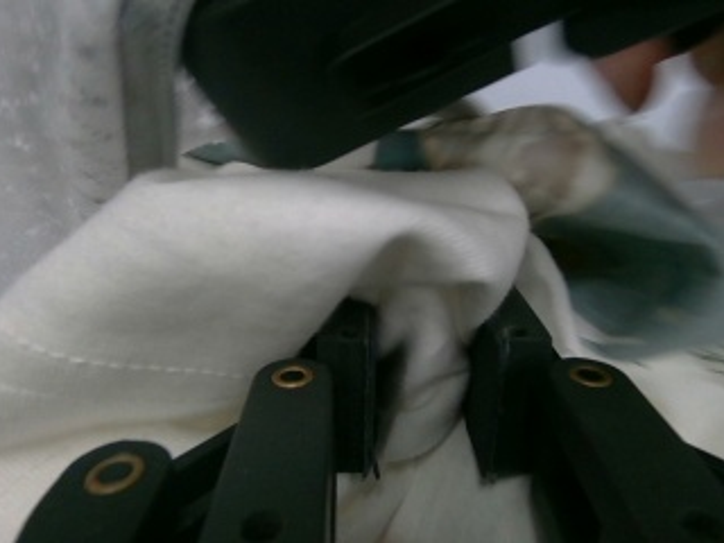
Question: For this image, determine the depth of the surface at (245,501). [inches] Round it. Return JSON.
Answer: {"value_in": 2}

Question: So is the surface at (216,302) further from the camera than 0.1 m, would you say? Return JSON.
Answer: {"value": false}

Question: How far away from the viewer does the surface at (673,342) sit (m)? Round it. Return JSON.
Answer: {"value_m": 0.11}

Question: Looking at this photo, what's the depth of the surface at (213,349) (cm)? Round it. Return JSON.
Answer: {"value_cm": 8}

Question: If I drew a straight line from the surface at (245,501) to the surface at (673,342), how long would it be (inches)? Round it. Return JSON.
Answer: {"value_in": 4}

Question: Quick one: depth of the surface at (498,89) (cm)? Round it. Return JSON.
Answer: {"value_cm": 23}

